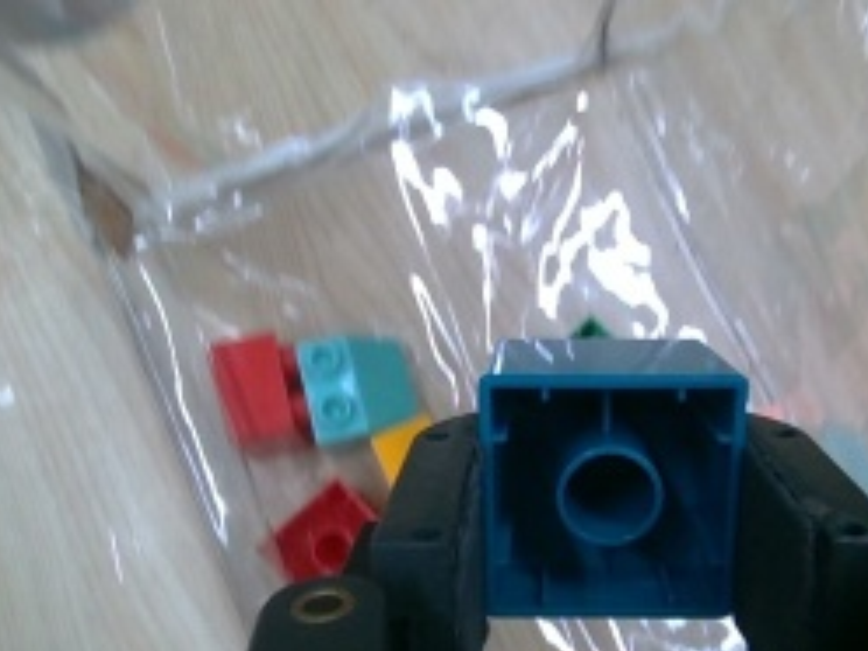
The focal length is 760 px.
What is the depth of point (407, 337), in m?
0.265
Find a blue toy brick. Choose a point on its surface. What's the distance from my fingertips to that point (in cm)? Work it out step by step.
Where the fingertips would meet: pixel (601, 465), depth ≈ 11.2 cm
Blue toy brick: pixel (355, 369), depth ≈ 23.1 cm
Ahead = object depth - fingertip depth = 23.1 - 11.2 = 11.9 cm
Right of the fingertips ≈ -6.5 cm
Down from the fingertips ≈ -2.2 cm
Distance = √(ahead² + right² + down²) = √(11.9² + (-6.5)² + (-2.2)²) = 13.7 cm
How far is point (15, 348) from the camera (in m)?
0.248
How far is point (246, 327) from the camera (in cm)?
25.9
